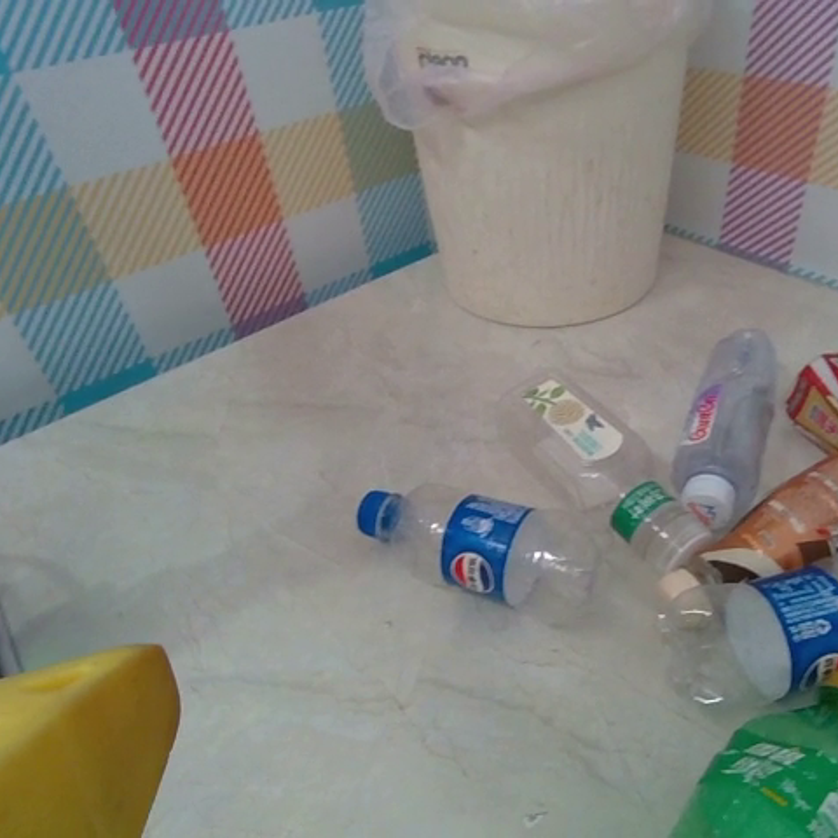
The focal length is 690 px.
Query: Would you mind estimating how wide the blue-labelled bottle located at <521, 557> is? Answer in cm. Round it. Don't use digits.
Result: Five centimetres.
Query: Now determine: the green bottle located at <793, 772> or the blue-labelled bottle located at <521, 557>, which is farther from the camera?
Result: The blue-labelled bottle.
Query: Report the point-to-point distance between the green bottle located at <793, 772> and the blue-labelled bottle located at <521, 557>. Answer in cm. Round it. Don't use digits.
Result: Sixteen centimetres.
